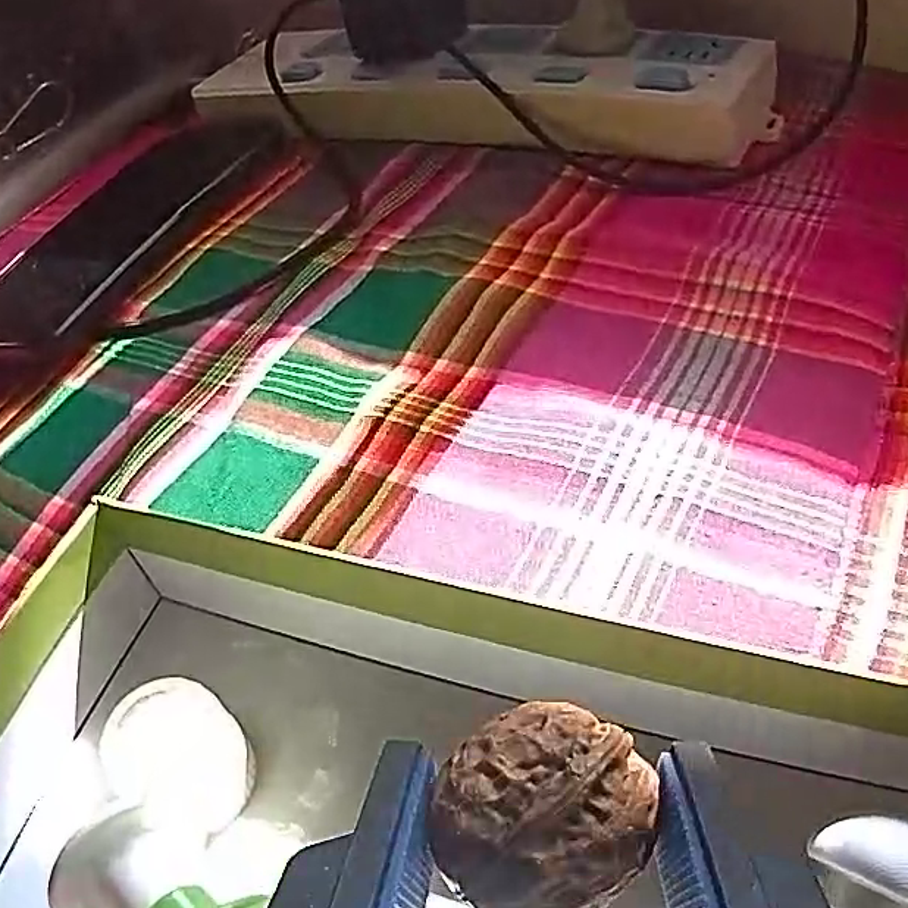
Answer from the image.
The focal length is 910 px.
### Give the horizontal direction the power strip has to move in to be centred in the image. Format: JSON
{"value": "left"}

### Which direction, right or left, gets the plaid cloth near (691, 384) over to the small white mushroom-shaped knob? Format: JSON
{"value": "right"}

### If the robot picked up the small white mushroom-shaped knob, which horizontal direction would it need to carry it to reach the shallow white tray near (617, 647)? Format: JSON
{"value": "left"}

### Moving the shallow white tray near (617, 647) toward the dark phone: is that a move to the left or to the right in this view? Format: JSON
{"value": "left"}

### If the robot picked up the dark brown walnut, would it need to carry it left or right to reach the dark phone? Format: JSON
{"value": "left"}

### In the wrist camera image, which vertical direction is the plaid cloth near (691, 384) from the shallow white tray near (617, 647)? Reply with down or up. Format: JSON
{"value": "up"}

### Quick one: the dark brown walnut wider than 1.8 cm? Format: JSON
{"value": true}

